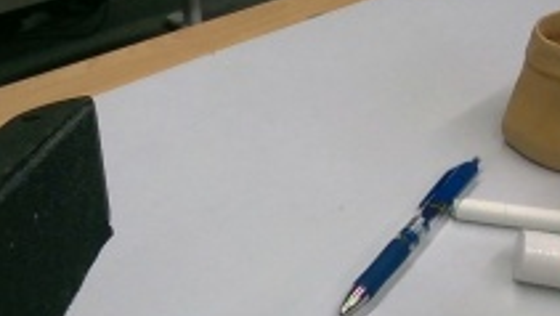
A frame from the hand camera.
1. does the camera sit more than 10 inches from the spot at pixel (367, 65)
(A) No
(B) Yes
B
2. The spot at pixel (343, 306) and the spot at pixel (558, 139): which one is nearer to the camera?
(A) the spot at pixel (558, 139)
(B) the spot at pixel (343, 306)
B
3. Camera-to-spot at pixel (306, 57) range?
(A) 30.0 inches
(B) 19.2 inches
B
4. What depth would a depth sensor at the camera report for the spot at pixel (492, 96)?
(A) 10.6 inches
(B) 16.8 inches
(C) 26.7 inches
B
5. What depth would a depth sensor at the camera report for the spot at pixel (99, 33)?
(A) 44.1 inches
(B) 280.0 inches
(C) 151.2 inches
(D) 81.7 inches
D
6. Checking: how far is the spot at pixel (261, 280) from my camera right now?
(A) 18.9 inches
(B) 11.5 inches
B
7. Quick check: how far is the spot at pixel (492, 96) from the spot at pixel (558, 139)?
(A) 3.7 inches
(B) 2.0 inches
A
